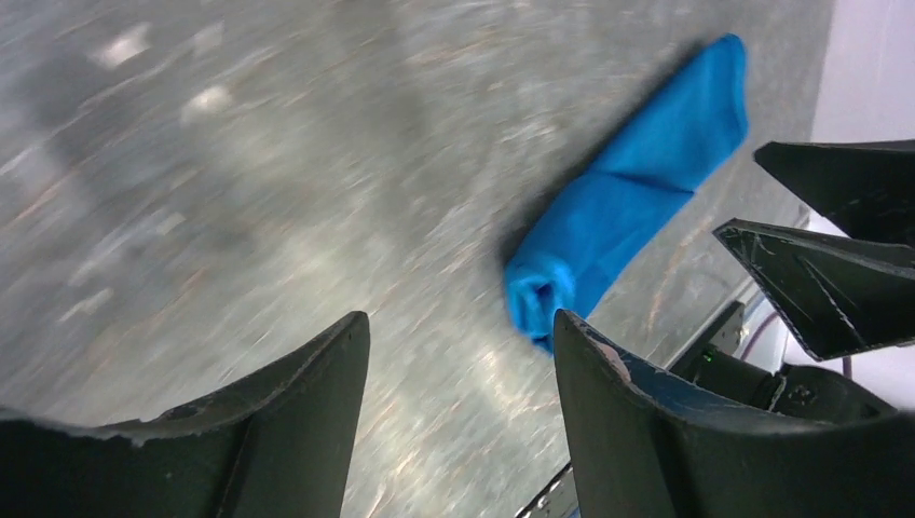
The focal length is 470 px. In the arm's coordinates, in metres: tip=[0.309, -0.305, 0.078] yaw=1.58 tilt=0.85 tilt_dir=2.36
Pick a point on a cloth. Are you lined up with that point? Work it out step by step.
Cloth: pixel (608, 213)
Spot straight below the gripper: (360, 265)
Gap right in the picture ≈ 0.144 m
Gap up in the picture ≈ 0.006 m
Picture right, in the arm's axes = (cos(yaw), sin(yaw)) = (cos(1.58), sin(1.58)) = (-0.009, 1.000)
Picture up, in the arm's axes = (-sin(yaw), cos(yaw)) = (-1.000, -0.009)
Move = gap right × picture right + gap up × picture up = 0.144 × (-0.009, 1.000) + 0.006 × (-1.000, -0.009) = (-0.007, 0.144) m
Target = tip + move = (0.309, -0.305) + (-0.007, 0.144) = (0.302, -0.161) m
Length of the move = √((-0.007)² + 0.144²) = 0.144 m
Lined up (within 0.02 m)? 0.144 ≥ 0.02, so no
